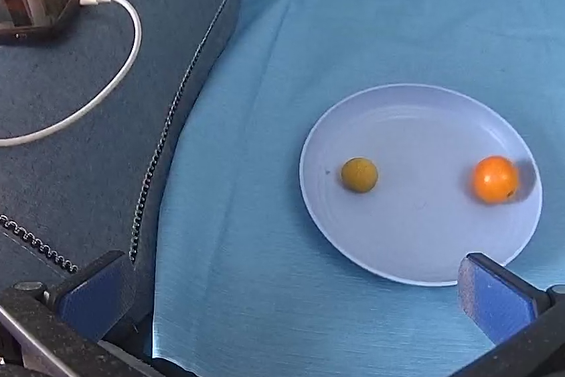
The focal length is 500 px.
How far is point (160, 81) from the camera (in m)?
0.38
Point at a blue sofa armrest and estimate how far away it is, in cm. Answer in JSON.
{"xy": [100, 64], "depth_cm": 29.5}
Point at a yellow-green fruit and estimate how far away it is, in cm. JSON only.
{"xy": [359, 175], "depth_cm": 37.3}
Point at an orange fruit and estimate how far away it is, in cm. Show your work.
Pixel: (495, 180)
Endpoints: (491, 156), (498, 203)
Size in pixels = sqrt((498 - 491)^2 + (203 - 156)^2) = 48 px
True size: about 3.6 cm
Depth = focal length * true size / size in pixels = 500 * 3.6 / 48 = 37.5 cm
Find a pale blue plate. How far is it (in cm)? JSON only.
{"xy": [421, 245], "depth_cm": 34.7}
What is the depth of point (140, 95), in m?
0.35
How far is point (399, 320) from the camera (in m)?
0.32
